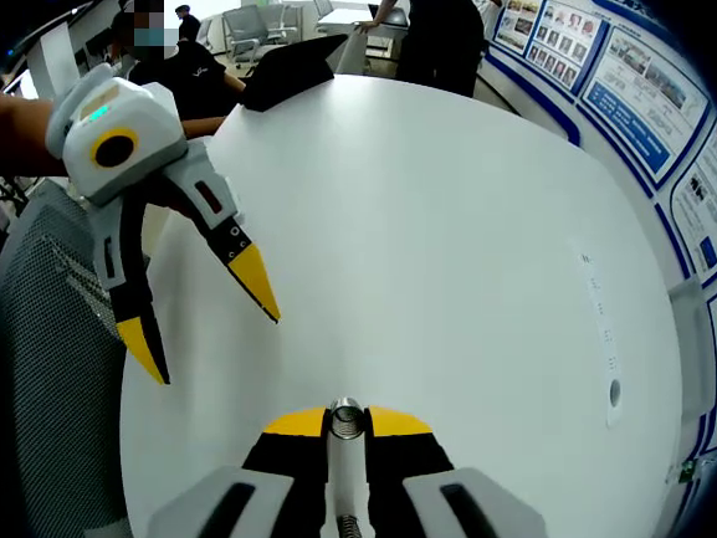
Q1. Is it the case that the spot at column 246, row 409 lies farther from the camera than the spot at column 313, row 265? Answer yes or no.
A1. No

Q2. How much farther from the viewer is the spot at column 393, row 158 than the spot at column 454, row 372? [centimeters] Round it.
A2. About 13 cm

Q3. Tell me if the spot at column 370, row 163 is nearer to the camera than 15 cm. Answer yes or no.
A3. No

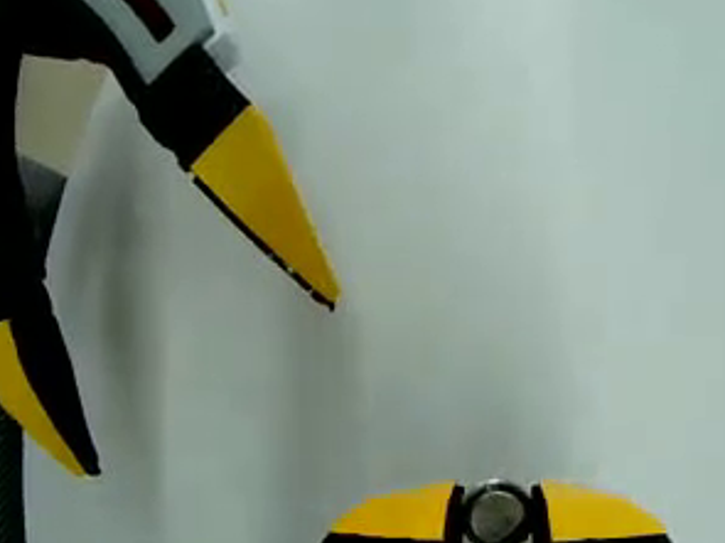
Q4. Is it the case that the spot at column 345, row 124 lies farther from the camera than the spot at column 534, row 357? Answer yes or no.
A4. Yes

Q5. Tell me if the spot at column 133, row 293 is nearer to the camera than 30 cm. Answer yes or no.
A5. Yes

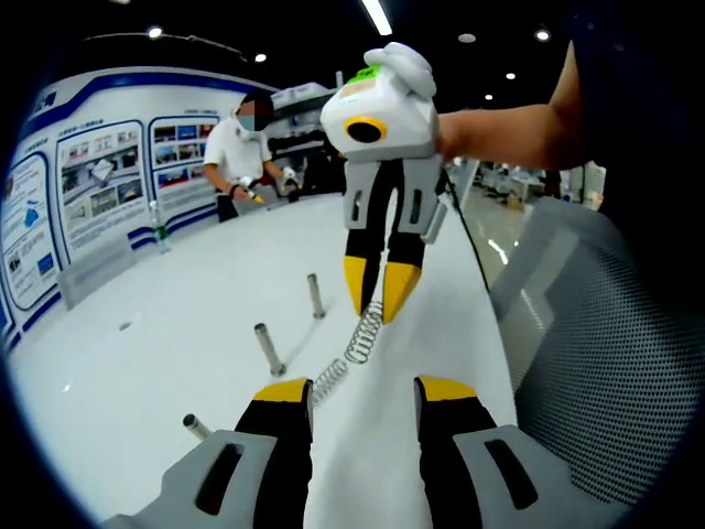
Q6. Is it the case that the spot at column 264, row 84 lies farther from the camera than the spot at column 239, row 249? Answer yes or no.
A6. Yes

Q7. Tell me if the spot at column 231, row 220 is nearer to the camera than 50 cm. Answer yes or no.
A7. No

